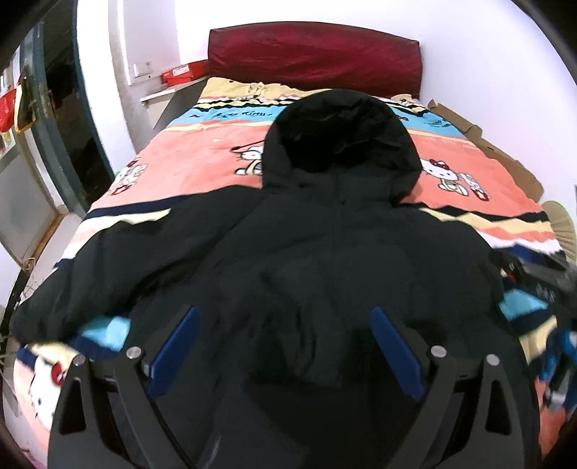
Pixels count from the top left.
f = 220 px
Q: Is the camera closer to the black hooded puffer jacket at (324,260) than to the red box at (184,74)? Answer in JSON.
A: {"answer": true}
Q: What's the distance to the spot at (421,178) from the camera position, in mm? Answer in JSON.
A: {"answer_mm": 500}
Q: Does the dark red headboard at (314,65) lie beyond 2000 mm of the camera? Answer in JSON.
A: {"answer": false}
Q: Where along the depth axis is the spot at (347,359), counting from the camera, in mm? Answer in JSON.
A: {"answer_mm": 175}
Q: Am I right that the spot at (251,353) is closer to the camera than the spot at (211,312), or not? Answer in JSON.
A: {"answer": true}
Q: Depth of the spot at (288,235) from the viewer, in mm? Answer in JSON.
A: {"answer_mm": 299}
